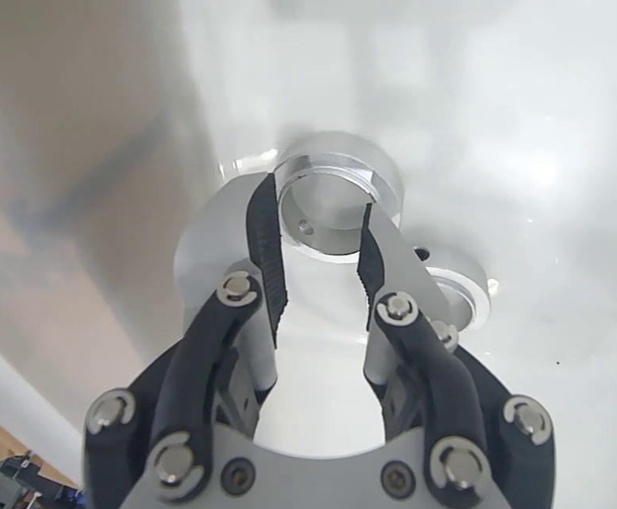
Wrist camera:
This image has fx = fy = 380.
The silver metal flange at (340, 170) is at a depth of 12.5cm.
The distance from the camera to the surface at (368, 133) is 12.1cm.
From where the picture was taken, the surface at (155, 132) is about 11.7cm away.
Between the surface at (589, 416) and the surface at (54, 87), the greater distance from the camera belongs to the surface at (589, 416).
In the depth comparison of the surface at (184, 267) and the surface at (577, 261), the closer one is the surface at (184, 267).
Seen from the camera, the surface at (403, 113) lies at a depth of 11.4cm.
Going straight from the silver metal flange at (340, 170) to the surface at (577, 261) covers 9.7cm.
